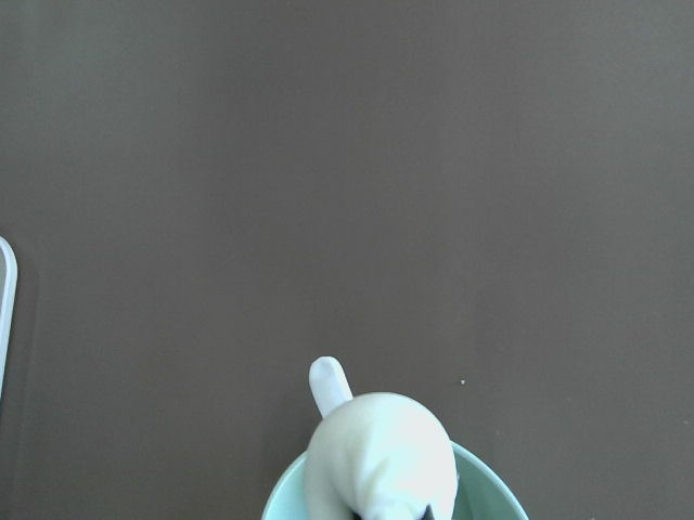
Not the pixel distance, the real one: how far is pixel 650,262 from pixel 267,217 (centimeters)?
22.3 centimeters.
Is pixel 650,262 further away from the camera than pixel 267,217?
No.
Could you estimate how far pixel 431,170 is from the camera (centimeters)?
30.1 centimeters.
What is the depth value of pixel 505,329 (centimeters)?
27.9 centimeters.
Tell me the distance from the camera to pixel 518,442. Report lengths in centimeters.
27.0 centimeters.
Work out how far pixel 431,170 is from pixel 518,442. Report lengths in centimeters.
16.1 centimeters.
